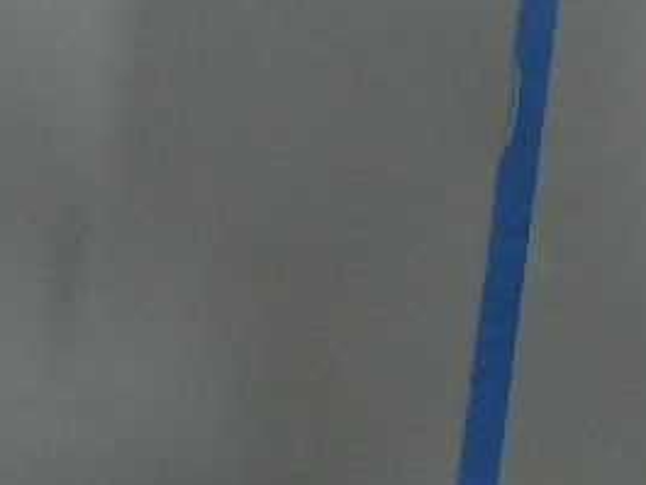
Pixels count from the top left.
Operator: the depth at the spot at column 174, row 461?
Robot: ~288 millimeters.
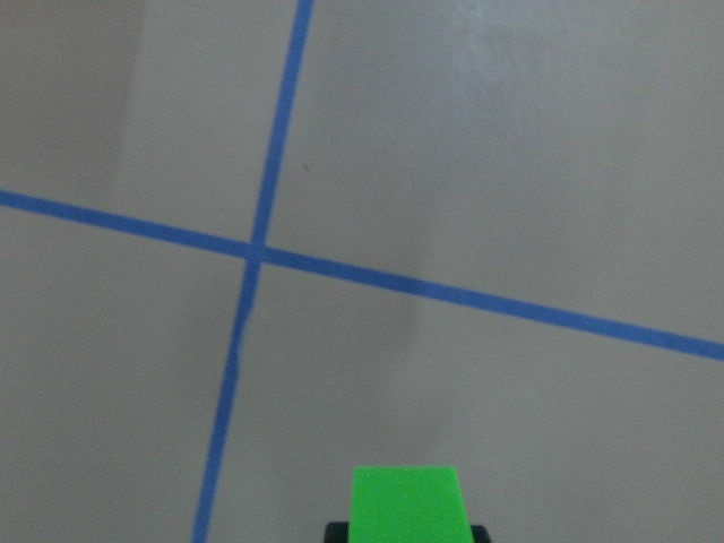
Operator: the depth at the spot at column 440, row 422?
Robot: ~319 millimeters.
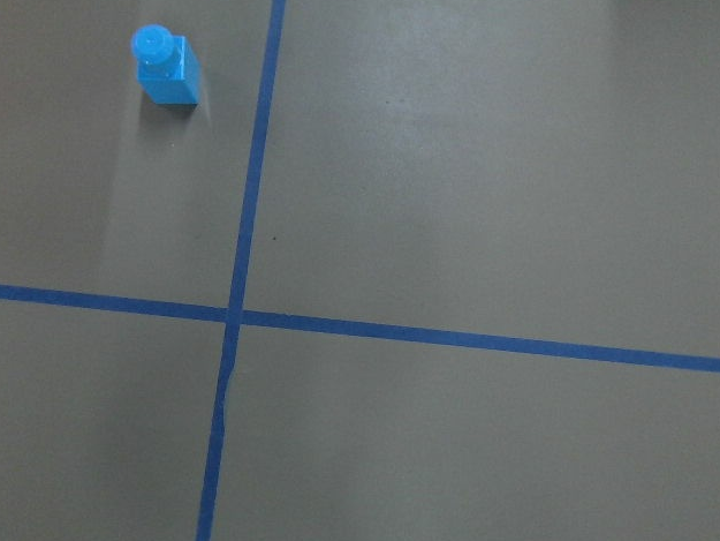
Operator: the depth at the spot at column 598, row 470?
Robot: ~368 millimeters.
